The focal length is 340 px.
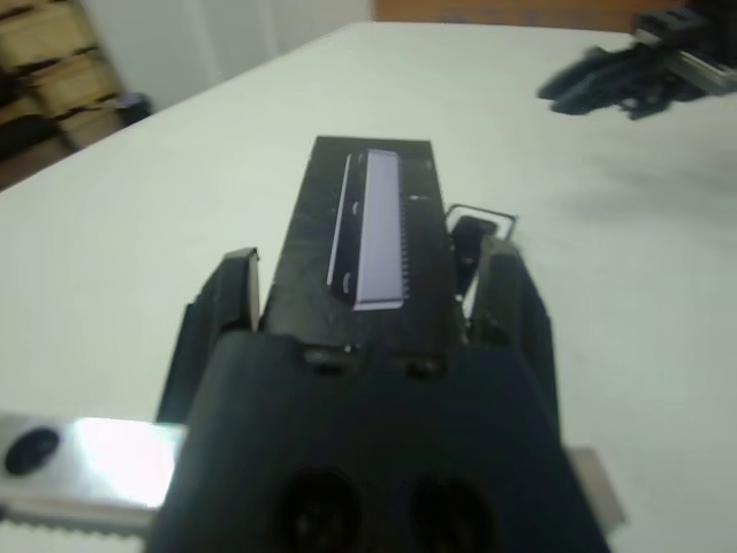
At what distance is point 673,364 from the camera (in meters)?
0.180

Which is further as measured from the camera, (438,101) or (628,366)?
(438,101)

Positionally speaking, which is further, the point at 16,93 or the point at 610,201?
the point at 16,93

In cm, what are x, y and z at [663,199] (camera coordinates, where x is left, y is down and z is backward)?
(-25.5, -6.3, -27.0)

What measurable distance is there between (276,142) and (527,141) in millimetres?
287

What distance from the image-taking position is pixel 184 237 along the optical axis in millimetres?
309

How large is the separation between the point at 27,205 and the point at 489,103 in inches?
22.55

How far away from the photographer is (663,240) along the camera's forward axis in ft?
0.788

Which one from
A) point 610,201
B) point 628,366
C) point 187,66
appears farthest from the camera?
point 187,66

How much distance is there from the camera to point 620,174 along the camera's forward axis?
299 millimetres

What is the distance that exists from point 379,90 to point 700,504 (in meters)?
0.538

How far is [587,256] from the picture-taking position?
0.239 meters

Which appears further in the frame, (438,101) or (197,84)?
(197,84)

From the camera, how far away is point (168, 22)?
1.916 metres

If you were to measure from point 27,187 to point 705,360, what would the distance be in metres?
0.670

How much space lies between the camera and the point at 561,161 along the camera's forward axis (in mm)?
322

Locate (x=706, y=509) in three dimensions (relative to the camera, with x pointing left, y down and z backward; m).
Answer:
(-0.153, 0.099, -0.135)

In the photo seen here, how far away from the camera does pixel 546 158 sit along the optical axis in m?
0.330

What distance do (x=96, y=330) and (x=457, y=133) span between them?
0.393m

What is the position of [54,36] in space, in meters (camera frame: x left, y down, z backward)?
(1.517, -1.251, -1.687)

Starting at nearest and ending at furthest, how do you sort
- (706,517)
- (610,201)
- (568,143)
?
(706,517) → (610,201) → (568,143)

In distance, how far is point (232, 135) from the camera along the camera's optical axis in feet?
1.482

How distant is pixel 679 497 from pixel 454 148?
0.325 metres
